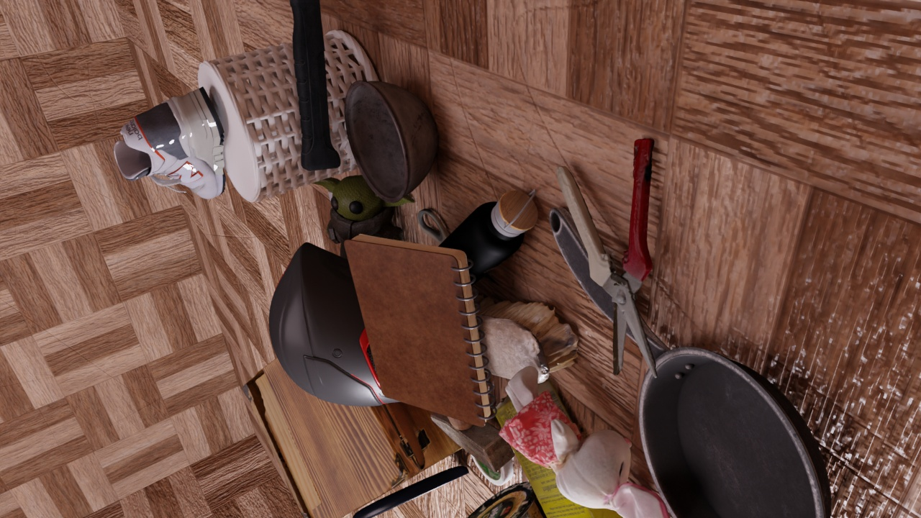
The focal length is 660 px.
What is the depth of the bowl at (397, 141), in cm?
78.5
